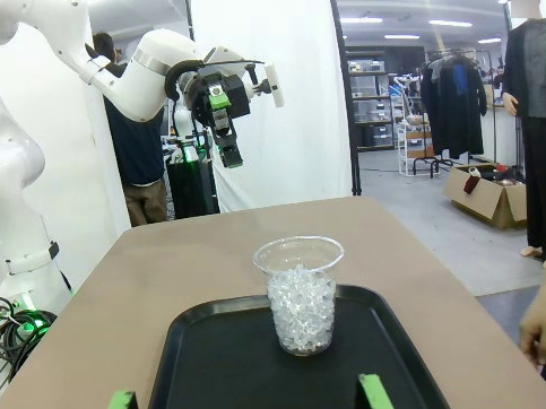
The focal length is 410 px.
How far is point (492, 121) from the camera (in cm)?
360.0
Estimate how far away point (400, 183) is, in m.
3.968
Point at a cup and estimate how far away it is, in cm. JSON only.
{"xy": [313, 253], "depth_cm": 41.9}
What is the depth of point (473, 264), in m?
2.170
